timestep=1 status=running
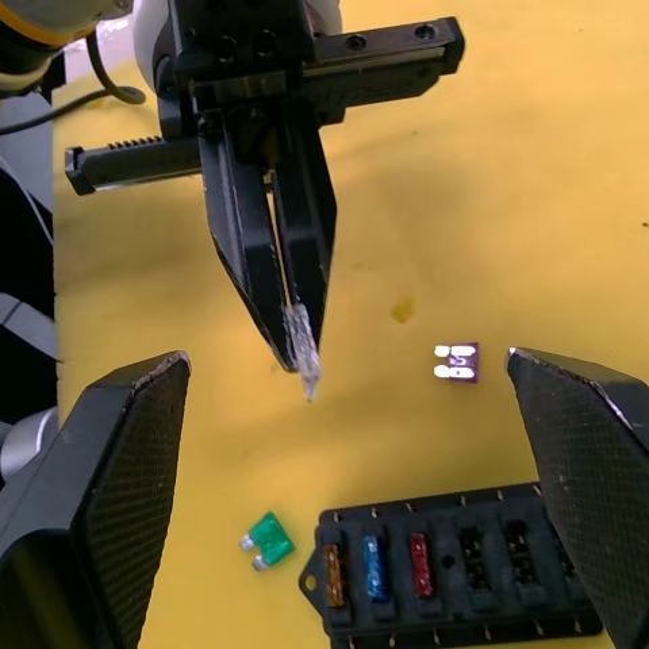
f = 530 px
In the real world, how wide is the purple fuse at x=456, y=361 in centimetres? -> Probably around 1.6 cm.
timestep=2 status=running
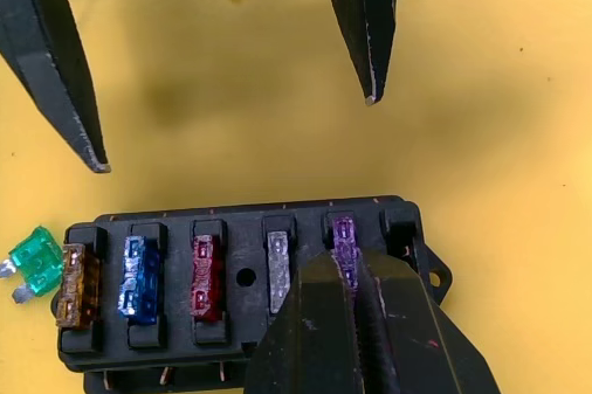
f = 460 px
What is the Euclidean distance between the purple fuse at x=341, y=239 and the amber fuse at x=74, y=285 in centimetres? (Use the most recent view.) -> ~6.1 cm
